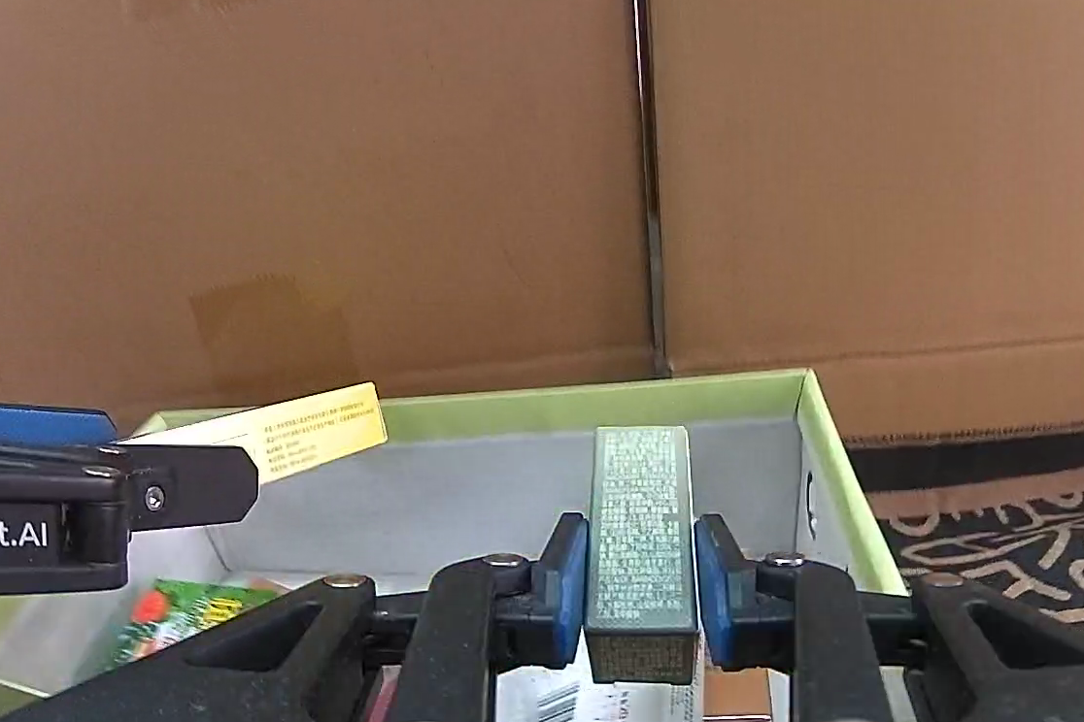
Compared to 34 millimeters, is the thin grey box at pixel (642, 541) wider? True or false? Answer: false
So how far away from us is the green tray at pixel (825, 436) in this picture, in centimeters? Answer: Roughly 22.8 centimeters.
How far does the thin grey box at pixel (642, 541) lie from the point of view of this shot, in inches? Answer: The camera is 4.8 inches from the thin grey box at pixel (642, 541).
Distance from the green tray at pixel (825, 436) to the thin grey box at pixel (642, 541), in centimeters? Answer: ~12.2 centimeters
